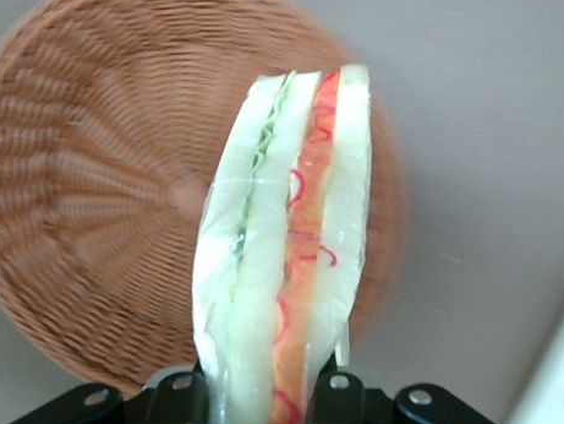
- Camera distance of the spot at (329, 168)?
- Approx. 14.6 cm
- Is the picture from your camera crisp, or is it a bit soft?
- It's a bit soft and blurry, without crisp fine detail.
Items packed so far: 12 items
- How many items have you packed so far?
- I've packed 12 items so far.
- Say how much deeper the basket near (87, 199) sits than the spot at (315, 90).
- Approx. 18.6 cm
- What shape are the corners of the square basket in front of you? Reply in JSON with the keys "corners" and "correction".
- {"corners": null, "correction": "The basket is round, not square, so it has no corners."}
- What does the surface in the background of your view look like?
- It's a plain, smooth grey surface.
